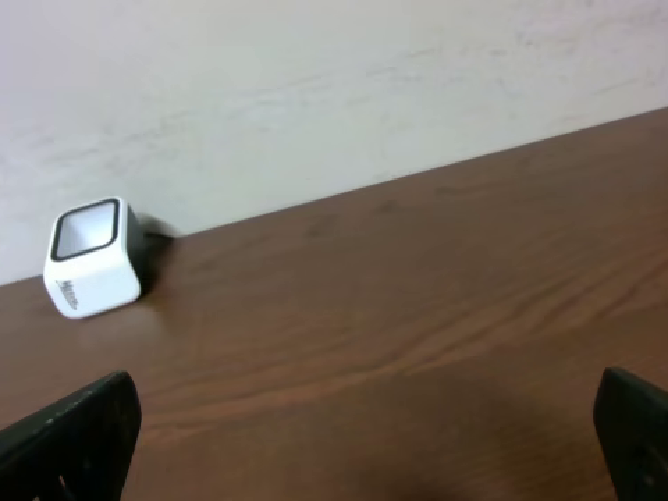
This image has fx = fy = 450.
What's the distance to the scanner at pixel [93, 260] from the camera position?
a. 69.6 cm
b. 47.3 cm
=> b.
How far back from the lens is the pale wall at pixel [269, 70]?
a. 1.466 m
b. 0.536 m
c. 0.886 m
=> b.
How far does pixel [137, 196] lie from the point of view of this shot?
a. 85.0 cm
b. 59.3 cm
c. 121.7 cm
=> b.
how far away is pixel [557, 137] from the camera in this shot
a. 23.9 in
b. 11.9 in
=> a.
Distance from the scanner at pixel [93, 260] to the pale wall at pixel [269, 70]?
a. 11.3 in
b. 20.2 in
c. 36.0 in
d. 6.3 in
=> a.
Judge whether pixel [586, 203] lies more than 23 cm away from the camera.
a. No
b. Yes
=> b.
